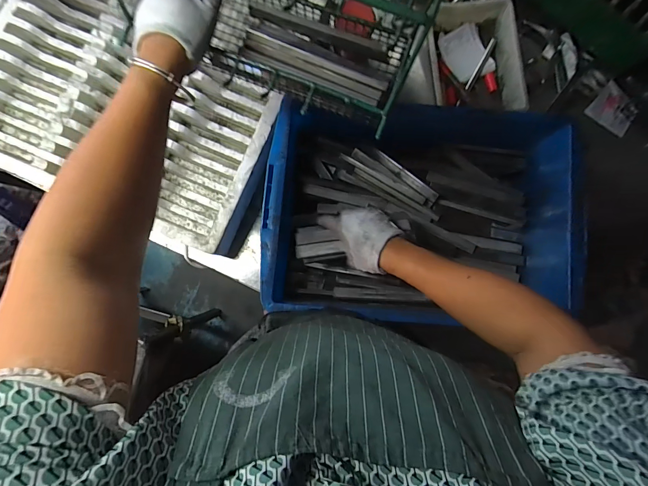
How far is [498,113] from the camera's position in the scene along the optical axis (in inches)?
23.36

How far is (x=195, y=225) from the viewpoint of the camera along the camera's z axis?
2.182ft

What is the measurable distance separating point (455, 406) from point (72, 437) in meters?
0.229

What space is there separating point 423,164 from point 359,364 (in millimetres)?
480

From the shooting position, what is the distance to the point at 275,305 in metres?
0.515

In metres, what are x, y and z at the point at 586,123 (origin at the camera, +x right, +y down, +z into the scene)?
(0.558, -0.254, 0.731)

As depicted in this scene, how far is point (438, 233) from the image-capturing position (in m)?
0.625

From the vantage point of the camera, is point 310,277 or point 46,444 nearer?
point 46,444

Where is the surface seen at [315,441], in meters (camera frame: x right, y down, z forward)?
(-0.005, 0.120, 0.208)

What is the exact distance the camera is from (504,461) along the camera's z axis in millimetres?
204

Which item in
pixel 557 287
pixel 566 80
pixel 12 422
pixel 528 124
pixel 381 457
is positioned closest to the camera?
pixel 12 422

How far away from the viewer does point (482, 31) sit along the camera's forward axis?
0.712 meters

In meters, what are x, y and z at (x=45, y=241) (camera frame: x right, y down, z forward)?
(-0.199, -0.001, 0.247)

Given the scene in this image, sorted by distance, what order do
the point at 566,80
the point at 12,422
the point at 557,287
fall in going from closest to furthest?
the point at 12,422 < the point at 557,287 < the point at 566,80

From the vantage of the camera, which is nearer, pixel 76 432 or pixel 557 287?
pixel 76 432

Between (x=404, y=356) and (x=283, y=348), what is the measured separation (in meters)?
0.106

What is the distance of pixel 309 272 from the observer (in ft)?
2.172

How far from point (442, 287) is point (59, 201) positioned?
386 millimetres

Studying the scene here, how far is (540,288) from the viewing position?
1.881ft

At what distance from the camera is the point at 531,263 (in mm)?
605

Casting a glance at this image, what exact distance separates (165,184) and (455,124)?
53.5 centimetres

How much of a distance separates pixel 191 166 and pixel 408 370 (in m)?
0.585

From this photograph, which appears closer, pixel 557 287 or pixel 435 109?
pixel 557 287
